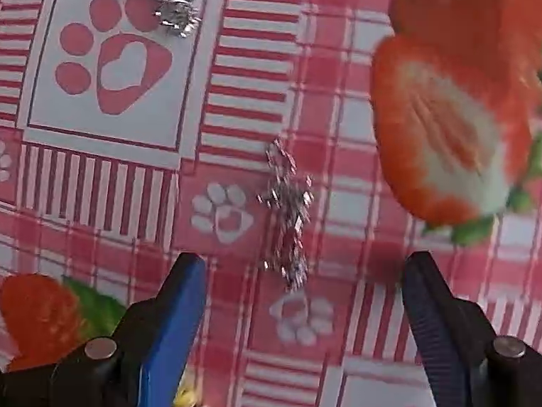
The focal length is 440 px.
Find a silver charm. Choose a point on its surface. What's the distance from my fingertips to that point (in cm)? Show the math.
Where the fingertips would meet: at (306, 273), depth ≈ 12.9 cm
Silver charm: at (288, 196), depth ≈ 12.4 cm
Forward = object depth - fingertip depth = 12.4 - 12.9 = -0.5 cm
Right of the fingertips ≈ -0.5 cm
Down from the fingertips ≈ -2.4 cm
Distance = √(forward² + right² + down²) = √((-0.5)² + (-0.5)² + (-2.4)²) = 2.5 cm
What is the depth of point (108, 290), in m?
0.13
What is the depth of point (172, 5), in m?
0.13
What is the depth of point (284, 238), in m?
0.12
